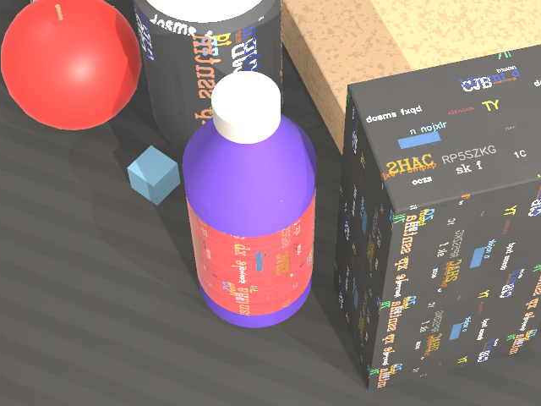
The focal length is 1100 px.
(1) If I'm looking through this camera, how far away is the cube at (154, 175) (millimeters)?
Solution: The depth is 624 mm.
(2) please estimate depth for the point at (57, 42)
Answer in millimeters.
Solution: Estimated at 610 mm.
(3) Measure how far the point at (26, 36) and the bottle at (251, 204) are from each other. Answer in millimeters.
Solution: The distance is about 197 mm.
